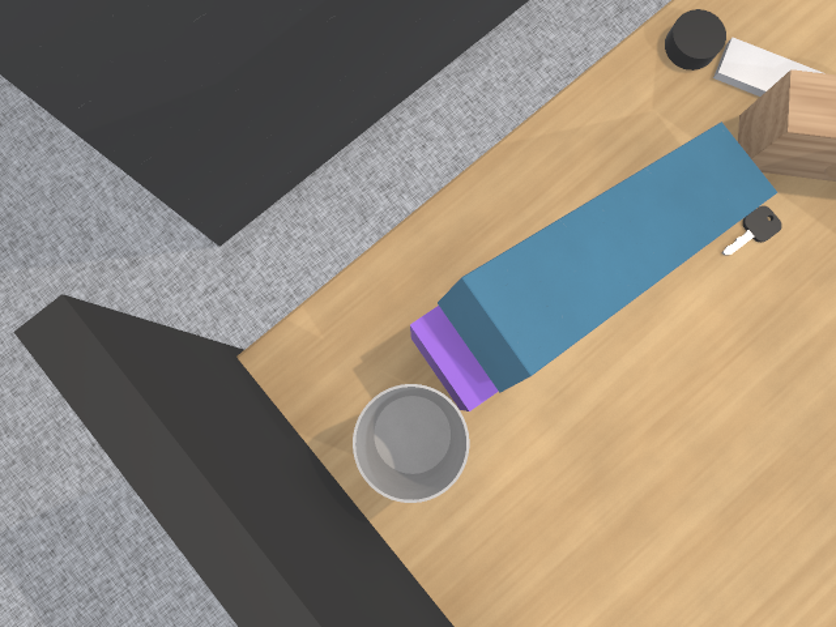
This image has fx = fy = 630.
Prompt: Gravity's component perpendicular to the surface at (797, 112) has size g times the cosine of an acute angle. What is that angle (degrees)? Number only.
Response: 0

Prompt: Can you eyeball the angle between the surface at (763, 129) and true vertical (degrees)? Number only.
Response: 0

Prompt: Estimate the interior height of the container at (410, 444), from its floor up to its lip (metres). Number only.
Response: 0.077

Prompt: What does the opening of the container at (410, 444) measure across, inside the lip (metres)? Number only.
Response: 0.054

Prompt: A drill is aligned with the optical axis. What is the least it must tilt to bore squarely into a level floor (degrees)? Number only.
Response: 8

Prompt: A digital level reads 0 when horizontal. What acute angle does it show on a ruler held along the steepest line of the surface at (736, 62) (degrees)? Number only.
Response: 0

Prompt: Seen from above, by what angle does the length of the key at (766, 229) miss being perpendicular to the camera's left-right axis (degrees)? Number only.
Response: 53

